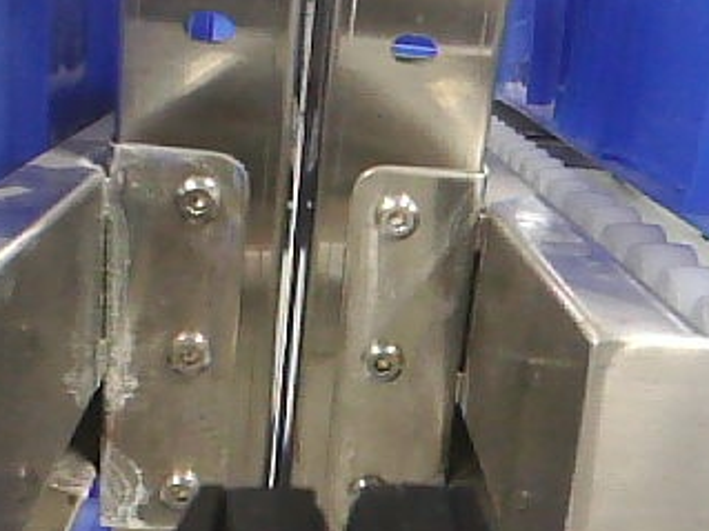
farther target (the surface at (x=312, y=134), the surface at (x=16, y=256))	the surface at (x=312, y=134)
the surface at (x=550, y=274) depth (from camera)	26.8 centimeters
the surface at (x=218, y=474) camera range	34.2 centimeters
direct distance the surface at (x=312, y=134)–the surface at (x=258, y=52)	2.9 centimeters
the surface at (x=258, y=52) camera range	29.8 centimeters
lens-to-surface at (x=52, y=394) distance	27.1 centimeters
the surface at (x=612, y=432) camera range	21.5 centimeters
